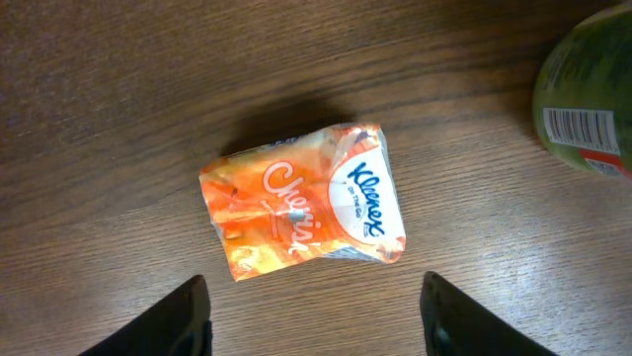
how much farther the spot at (94, 95) is than the spot at (247, 190) (centimeters): 2.2
the spot at (379, 54) camera distance (centimeters): 14.0
measured depth of the spot at (540, 245) (centimeters): 15.9
3D dist the spot at (94, 95) to the spot at (379, 54) (centimeters): 13.0
sensor-to-spot at (475, 155) distance (centimeters): 14.9
distance between the spot at (247, 190) and the spot at (58, 70) (centimeters): 10.6
the spot at (405, 24) depth (centimeters): 13.6
Euclidean the spot at (475, 155)–the spot at (540, 245) (centimeters): 5.9
